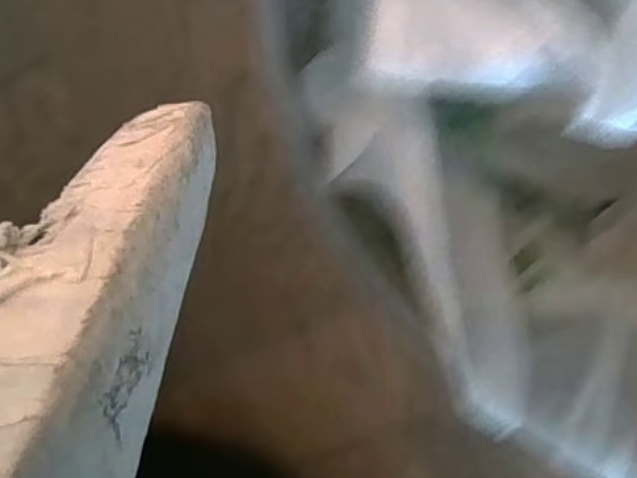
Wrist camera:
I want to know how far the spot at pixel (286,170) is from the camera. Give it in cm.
53.6
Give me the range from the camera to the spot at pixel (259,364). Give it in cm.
59.8
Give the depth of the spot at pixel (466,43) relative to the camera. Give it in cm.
16.2
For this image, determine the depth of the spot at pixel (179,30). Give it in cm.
51.6
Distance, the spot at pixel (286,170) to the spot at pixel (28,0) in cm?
18.7
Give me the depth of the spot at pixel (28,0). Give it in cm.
54.3
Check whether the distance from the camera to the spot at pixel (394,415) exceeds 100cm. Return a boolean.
false
